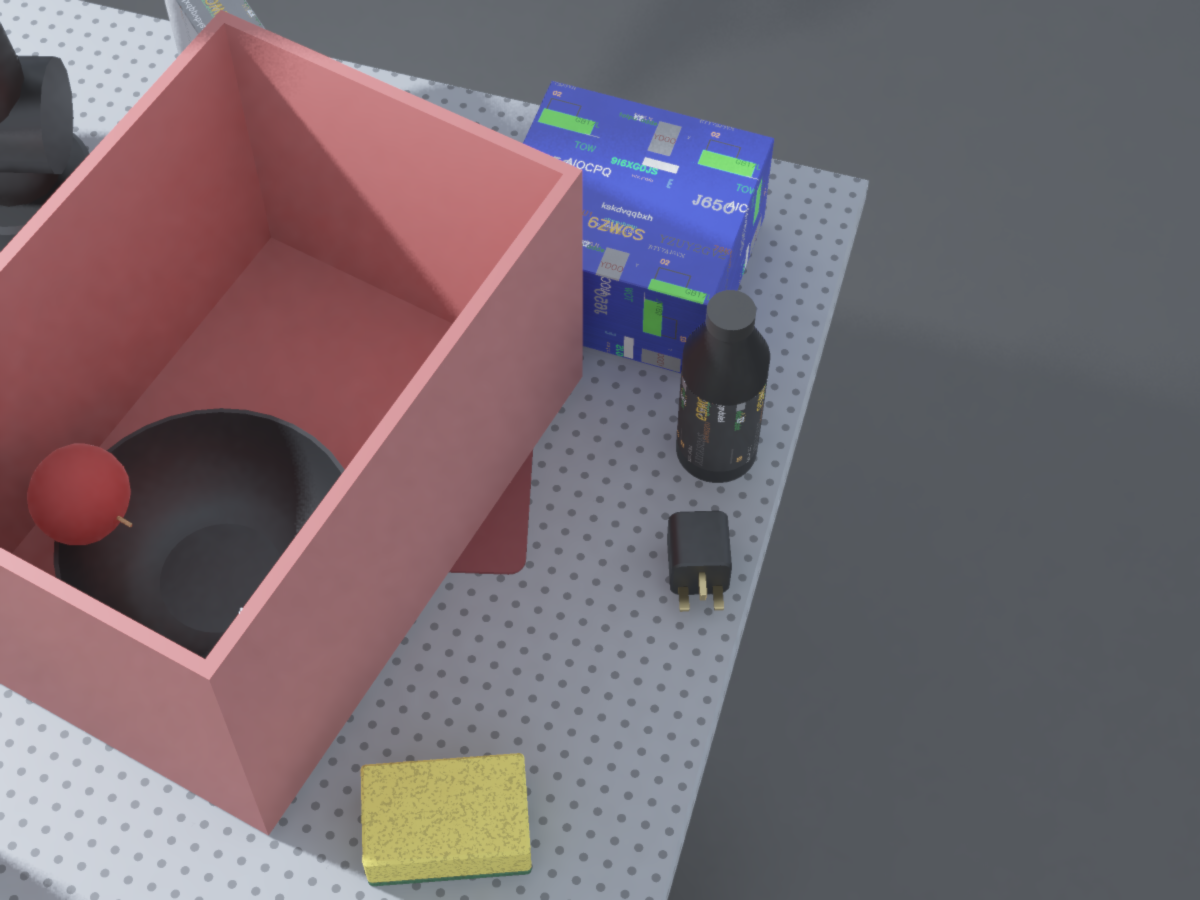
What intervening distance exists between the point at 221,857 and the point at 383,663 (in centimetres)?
15.3

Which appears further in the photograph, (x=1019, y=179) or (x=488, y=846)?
(x=1019, y=179)

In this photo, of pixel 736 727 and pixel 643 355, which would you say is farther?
pixel 736 727

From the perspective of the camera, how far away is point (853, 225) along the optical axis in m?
1.432

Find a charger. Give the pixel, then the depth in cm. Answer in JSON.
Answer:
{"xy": [699, 556], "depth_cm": 124.1}

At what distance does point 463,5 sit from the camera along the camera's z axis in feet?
8.065

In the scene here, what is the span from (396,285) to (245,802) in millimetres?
396

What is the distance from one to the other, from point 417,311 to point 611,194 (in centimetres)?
16.3

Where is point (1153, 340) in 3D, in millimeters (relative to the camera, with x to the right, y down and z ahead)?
(616, -122, 2200)

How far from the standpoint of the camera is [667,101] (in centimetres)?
237.8

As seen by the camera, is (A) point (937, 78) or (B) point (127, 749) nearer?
(B) point (127, 749)

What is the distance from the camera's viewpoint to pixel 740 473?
1316mm

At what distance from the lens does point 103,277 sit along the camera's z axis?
1233 millimetres

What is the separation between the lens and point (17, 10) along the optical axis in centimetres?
153.7

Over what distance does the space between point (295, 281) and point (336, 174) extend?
120 millimetres

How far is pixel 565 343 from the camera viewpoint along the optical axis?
1.290 metres

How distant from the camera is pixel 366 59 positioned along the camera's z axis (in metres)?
2.410

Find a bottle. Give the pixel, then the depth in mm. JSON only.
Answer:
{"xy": [722, 391], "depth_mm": 1223}

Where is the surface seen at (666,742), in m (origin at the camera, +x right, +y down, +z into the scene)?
(0.041, 0.180, 1.220)
